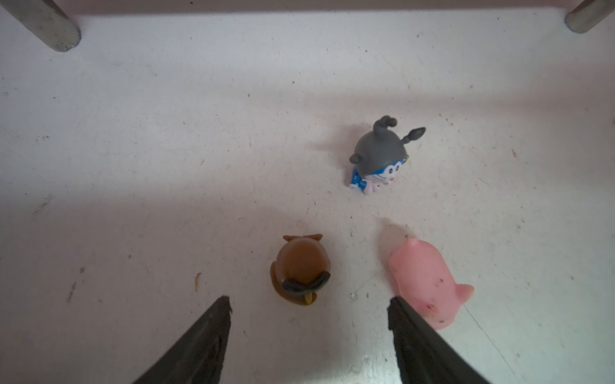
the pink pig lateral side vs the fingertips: right
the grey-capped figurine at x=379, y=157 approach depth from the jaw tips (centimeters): 5
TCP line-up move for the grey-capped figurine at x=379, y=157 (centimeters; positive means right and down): +4, -5
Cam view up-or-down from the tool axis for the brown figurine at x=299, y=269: up
